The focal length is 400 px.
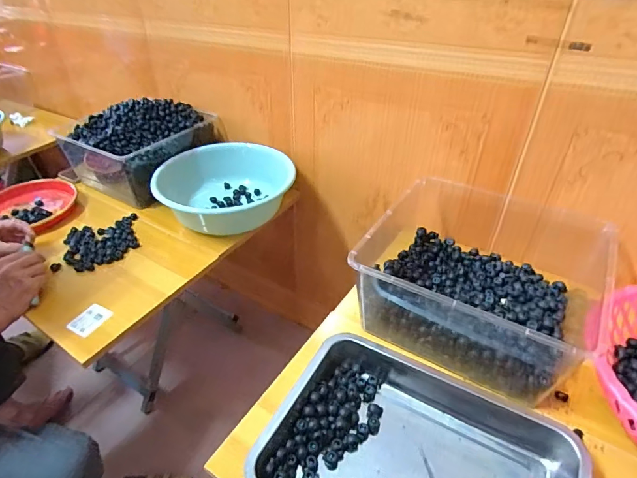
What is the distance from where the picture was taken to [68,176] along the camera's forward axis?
1074 millimetres

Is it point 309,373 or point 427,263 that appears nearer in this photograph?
point 309,373

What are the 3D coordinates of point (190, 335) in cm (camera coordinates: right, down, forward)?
(-37.8, 28.4, 115.1)

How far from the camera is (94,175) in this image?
3.420 ft

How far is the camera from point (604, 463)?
1.624 feet

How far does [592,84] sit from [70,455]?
37.26 inches

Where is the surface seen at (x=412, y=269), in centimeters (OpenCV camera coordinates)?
(15.7, 5.2, 70.4)

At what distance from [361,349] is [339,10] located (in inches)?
22.85

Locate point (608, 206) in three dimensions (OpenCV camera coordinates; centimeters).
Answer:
(43.8, -5.0, 65.9)

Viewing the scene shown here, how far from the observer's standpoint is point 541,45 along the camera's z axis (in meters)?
0.598

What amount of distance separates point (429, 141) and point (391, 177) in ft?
0.361

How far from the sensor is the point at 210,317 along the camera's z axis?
1186mm

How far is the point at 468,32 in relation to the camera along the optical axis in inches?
24.99

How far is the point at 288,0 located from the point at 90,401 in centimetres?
112.6

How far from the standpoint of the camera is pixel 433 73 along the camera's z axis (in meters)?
0.692

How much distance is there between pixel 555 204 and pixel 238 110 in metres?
0.690

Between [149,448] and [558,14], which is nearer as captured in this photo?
[558,14]

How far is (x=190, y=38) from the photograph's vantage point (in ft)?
3.203

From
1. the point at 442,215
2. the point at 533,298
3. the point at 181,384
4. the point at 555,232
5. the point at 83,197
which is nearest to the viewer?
the point at 533,298

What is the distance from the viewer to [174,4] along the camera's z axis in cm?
93.5

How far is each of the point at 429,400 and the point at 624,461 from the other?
0.702 feet

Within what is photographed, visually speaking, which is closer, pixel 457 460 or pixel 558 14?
pixel 457 460

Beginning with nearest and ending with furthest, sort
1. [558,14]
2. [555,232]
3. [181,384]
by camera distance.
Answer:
[558,14] < [555,232] < [181,384]
